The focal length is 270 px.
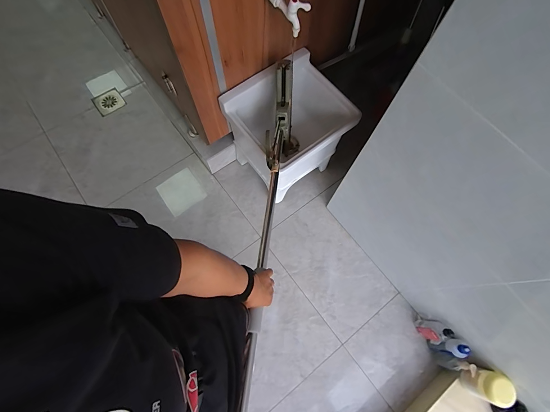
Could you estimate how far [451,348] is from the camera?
1061 mm

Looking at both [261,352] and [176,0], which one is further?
[261,352]

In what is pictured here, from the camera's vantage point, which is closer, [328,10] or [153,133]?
[328,10]

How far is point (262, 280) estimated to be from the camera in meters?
0.577

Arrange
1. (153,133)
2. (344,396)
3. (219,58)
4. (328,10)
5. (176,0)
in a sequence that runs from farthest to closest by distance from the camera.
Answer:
(153,133)
(344,396)
(328,10)
(219,58)
(176,0)

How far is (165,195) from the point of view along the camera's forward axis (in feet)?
4.695

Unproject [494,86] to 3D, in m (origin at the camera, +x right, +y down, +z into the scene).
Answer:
(0.418, -0.228, 0.522)

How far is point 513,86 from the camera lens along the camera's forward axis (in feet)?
1.657

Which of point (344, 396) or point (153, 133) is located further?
point (153, 133)

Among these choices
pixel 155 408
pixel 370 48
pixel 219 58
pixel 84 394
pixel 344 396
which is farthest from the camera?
pixel 370 48

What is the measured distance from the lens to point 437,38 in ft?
1.667

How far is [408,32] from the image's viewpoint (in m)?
1.237

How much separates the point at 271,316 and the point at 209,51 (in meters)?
1.074

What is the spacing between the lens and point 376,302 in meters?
1.266

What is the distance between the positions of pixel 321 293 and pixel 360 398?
43.6 cm

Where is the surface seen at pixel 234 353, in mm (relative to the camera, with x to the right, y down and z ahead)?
(-66, 239, 443)

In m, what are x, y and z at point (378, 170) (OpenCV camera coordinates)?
(0.337, -0.115, 0.893)

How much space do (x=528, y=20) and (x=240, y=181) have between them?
1183 millimetres

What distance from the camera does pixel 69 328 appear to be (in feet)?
0.487

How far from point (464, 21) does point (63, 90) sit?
2.043 m

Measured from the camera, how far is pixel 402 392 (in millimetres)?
1133

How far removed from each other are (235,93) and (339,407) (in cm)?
131.8

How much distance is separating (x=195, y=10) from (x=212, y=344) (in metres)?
0.836
